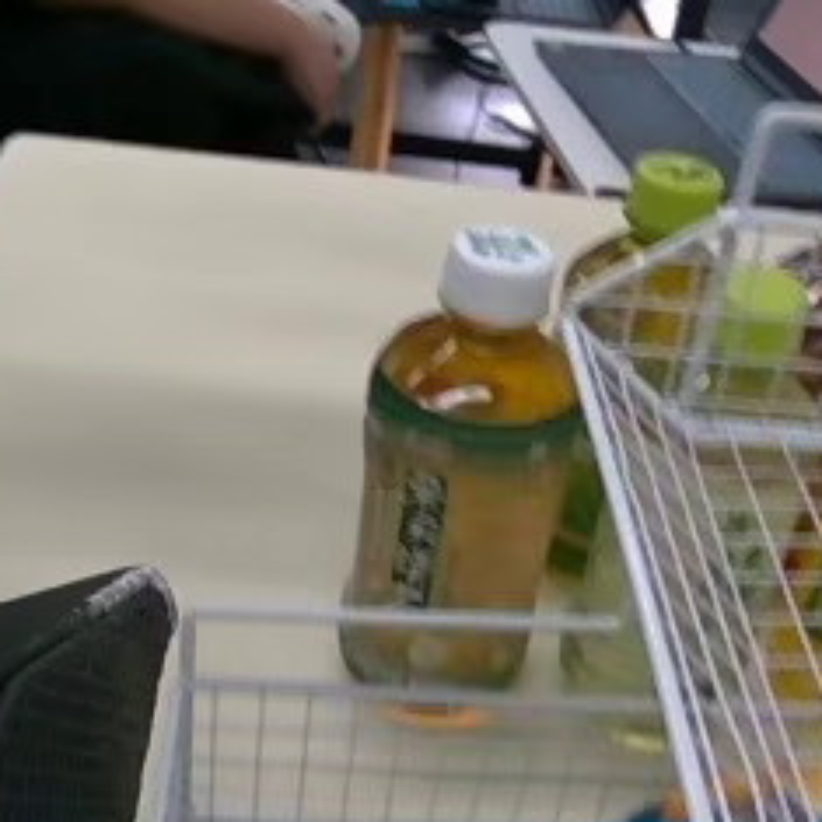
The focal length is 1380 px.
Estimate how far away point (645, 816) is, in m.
0.335
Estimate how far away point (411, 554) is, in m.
0.388
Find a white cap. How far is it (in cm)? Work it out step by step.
Position in the image: (498, 281)
Opposite edges: (442, 278), (554, 278)
Size in the image = 554 − 442 = 112 px
True size ≈ 2.9 cm
Depth = focal length × true size ÷ size in the image = 1380 × 2.9 ÷ 112 = 35.7 cm
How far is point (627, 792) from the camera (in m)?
0.404
